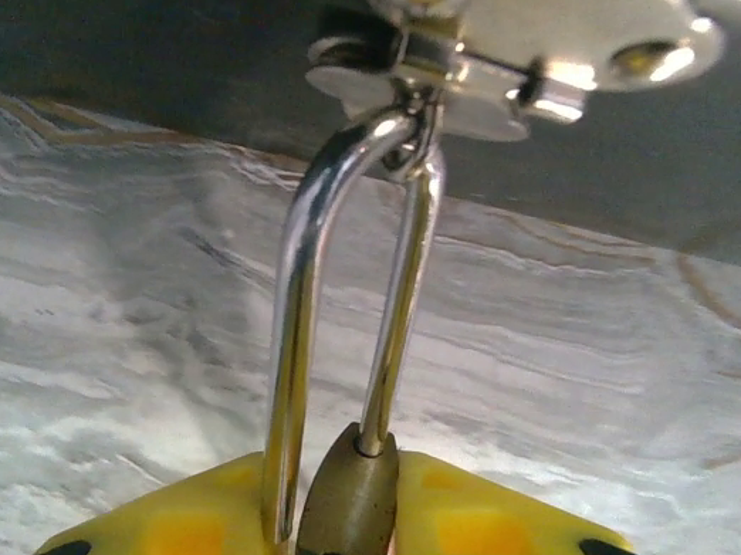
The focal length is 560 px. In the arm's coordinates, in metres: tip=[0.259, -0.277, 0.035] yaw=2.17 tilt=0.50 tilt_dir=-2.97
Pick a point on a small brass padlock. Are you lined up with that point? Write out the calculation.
Small brass padlock: pixel (347, 500)
Where the gripper would land: (329, 485)
Offset right in the picture ≈ -0.002 m
Offset up in the picture ≈ 0.006 m, after correcting for the viewing angle (in raw pixels, the point is below the landing spot)
Picture right, in the arm's axes = (cos(yaw), sin(yaw)) = (cos(2.17), sin(2.17)) = (-0.564, 0.826)
Picture up, in the arm's axes = (-sin(yaw), cos(yaw)) = (-0.826, -0.564)
Move = offset right × picture right + offset up × picture up = -0.002 × (-0.564, 0.826) + 0.006 × (-0.826, -0.564) = (-0.004, -0.005) m
Goal = tip + move = (0.259, -0.277) + (-0.004, -0.005) = (0.255, -0.282) m
Distance to move = √((-0.004)² + (-0.005)²) = 0.006 m
Lined up (within 0.02 m)? 0.006 < 0.02, so yes
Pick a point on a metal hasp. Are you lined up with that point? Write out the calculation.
Metal hasp: pixel (542, 34)
Where the gripper would land: (329, 485)
Offset right in the picture ≈ 0.003 m
Offset up in the picture ≈ 0.052 m
Picture right, in the arm's axes = (cos(yaw), sin(yaw)) = (cos(2.17), sin(2.17)) = (-0.564, 0.826)
Picture up, in the arm's axes = (-sin(yaw), cos(yaw)) = (-0.826, -0.564)
Move = offset right × picture right + offset up × picture up = 0.003 × (-0.564, 0.826) + 0.052 × (-0.826, -0.564) = (-0.045, -0.027) m
Goal = tip + move = (0.259, -0.277) + (-0.045, -0.027) = (0.214, -0.304) m
Distance to move = √((-0.045)² + (-0.027)²) = 0.052 m
Lined up (within 0.02 m)? 0.052 ≥ 0.02, so no
